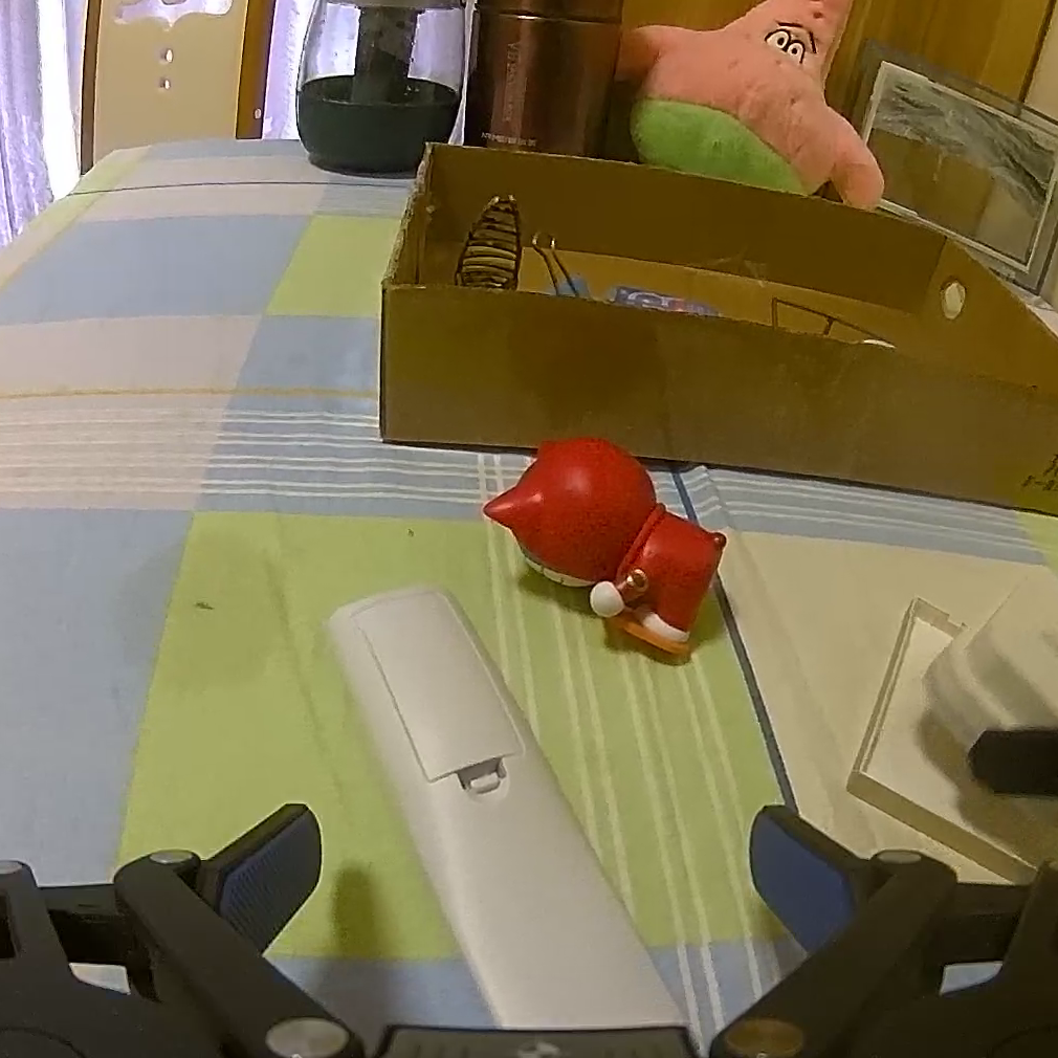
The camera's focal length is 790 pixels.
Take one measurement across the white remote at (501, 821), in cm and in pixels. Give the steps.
Real size ≈ 3.7 cm
Edges: (423, 863), (559, 791)
Size in the image = sqrt((559 - 423)^2 + (863 - 791)^2) = 154 px
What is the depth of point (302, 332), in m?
0.330
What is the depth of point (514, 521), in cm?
22.1
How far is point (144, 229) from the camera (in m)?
0.400
